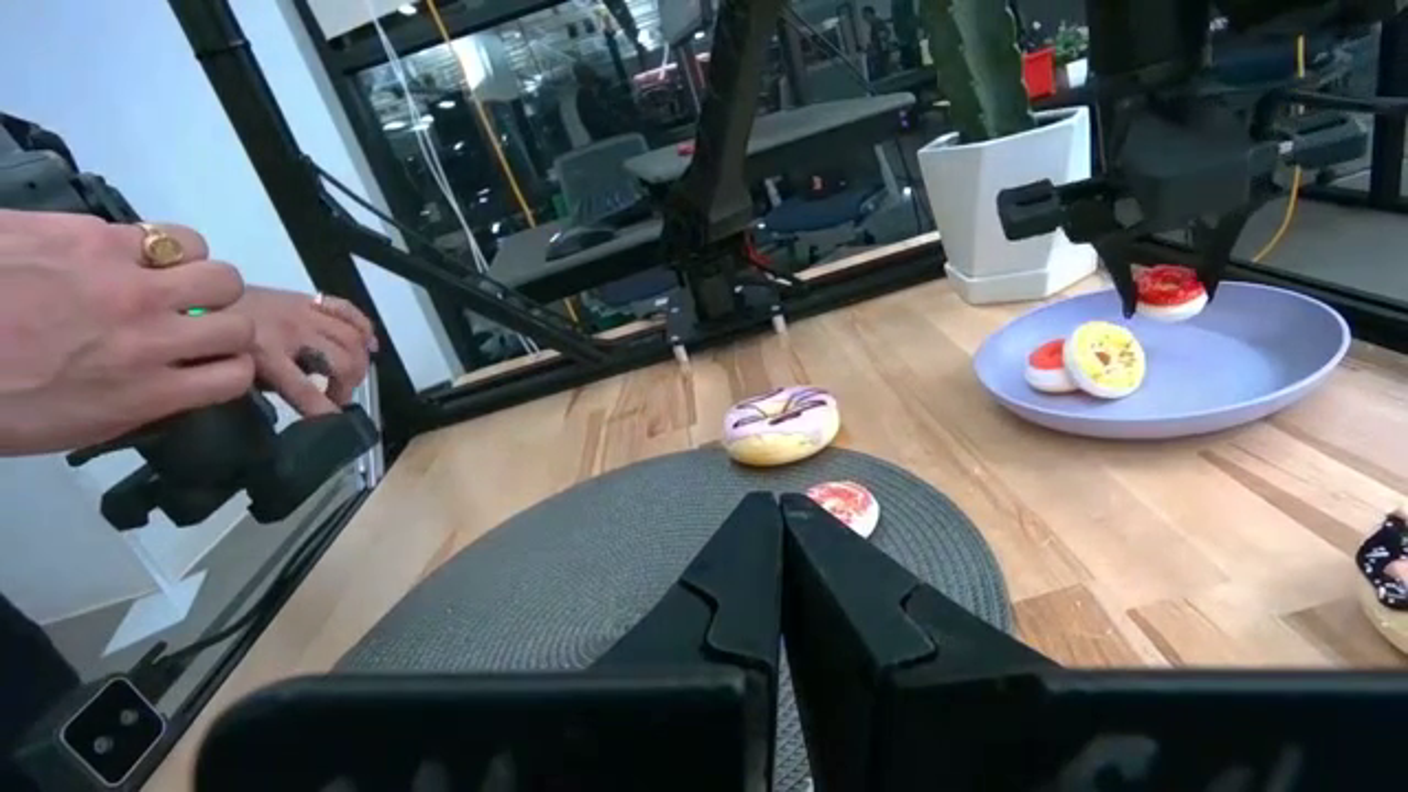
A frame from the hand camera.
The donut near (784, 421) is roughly 0.077 metres across.
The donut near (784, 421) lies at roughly 0.473 metres from the camera.
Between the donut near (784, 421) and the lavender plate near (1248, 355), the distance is 0.281 metres.
